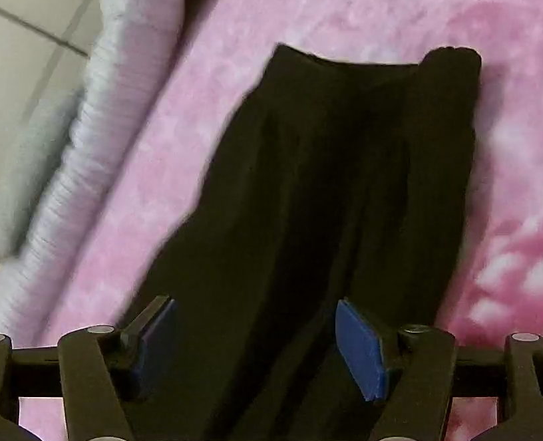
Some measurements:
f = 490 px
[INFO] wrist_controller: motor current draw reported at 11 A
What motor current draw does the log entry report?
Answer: It reports 11 A.
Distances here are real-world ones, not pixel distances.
Pixel (x=538, y=327) from pixel (x=378, y=78), distance?
Answer: 5.7 in
How much larger is the depth of pixel (x=30, y=72) than that of pixel (x=293, y=34)?
Answer: 62.5 in
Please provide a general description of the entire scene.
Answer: A dark piece of fabric, resembling a garment, lies on a pink and white patterned fabric surface. A pale, rounded fabric edge runs along the upper left, and parts of a black gripper with blue inner pads are visible along the bottom.
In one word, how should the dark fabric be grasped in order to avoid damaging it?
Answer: Gently
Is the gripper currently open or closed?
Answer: The gripper appears to be open.
Depth-wise, pixel (x=282, y=402) or the garment @ (x=333, y=179): which comes first?
Answer: pixel (x=282, y=402)
